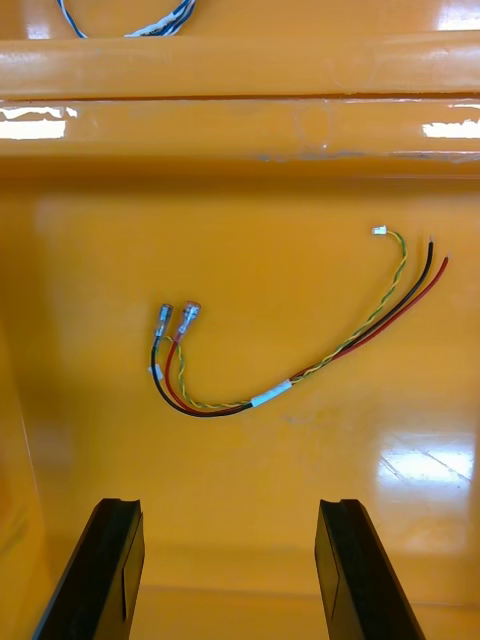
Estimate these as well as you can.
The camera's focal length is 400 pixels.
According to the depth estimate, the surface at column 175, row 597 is 0.26 metres from the camera.
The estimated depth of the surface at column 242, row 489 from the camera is 0.24 metres.
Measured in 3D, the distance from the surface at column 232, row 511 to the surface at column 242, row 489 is 0.02 metres.
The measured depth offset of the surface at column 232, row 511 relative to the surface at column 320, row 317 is 0.04 metres.
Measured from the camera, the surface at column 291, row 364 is 0.21 metres away.
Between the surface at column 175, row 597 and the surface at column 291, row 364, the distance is 0.19 metres.
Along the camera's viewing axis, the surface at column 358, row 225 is 0.19 metres out.
